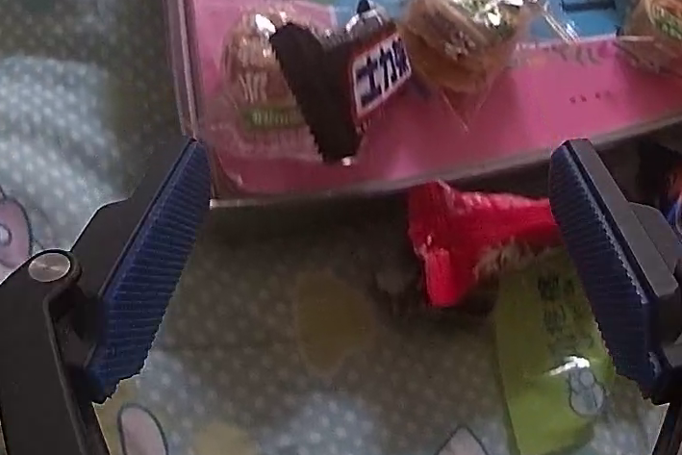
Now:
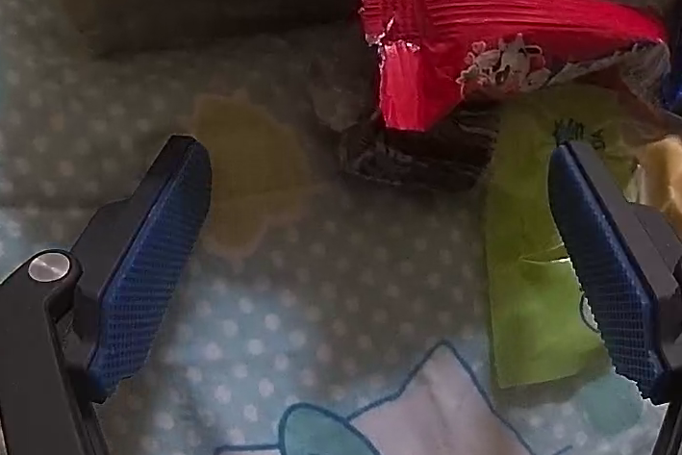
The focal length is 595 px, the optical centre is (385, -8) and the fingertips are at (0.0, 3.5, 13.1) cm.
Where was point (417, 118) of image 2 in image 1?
[447, 295]
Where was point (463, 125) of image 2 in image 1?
[477, 292]
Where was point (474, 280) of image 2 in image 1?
[482, 385]
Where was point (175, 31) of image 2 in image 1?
[278, 227]
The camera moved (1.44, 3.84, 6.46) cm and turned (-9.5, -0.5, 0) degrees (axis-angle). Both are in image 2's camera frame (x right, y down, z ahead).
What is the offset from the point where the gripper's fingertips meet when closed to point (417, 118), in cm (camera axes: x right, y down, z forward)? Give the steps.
Match in image 1: (447, 295)
Lens distortion: too large to triangulate
Depth: about 10.3 cm
Right of the camera = (x - centre x) * depth / focal length = (417 - 385) * 10.3 / 595 = 0.6 cm
Down from the camera = (y - centre y) * depth / focal length = (118 - (-8)) * 10.3 / 595 = 2.2 cm
Offset = (right, down, depth) - fingertips = (0.6, 2.2, 10.3) - (0.0, 3.5, 13.1) = (0.6, -1.3, -2.8) cm
Between the fingers? no
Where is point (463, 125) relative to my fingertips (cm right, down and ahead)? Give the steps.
Match in image 1: (477, 292)
Lens distortion: too large to triangulate
Depth: about 12.0 cm
Right of the camera = (x - centre x) * depth / focal length = (463 - 385) * 12.0 / 595 = 1.6 cm
Down from the camera = (y - centre y) * depth / focal length = (125 - (-8)) * 12.0 / 595 = 2.7 cm
Offset = (right, down, depth) - fingertips = (1.6, 2.7, 12.0) - (0.0, 3.5, 13.1) = (1.6, -0.8, -1.1) cm
Between the fingers? yes
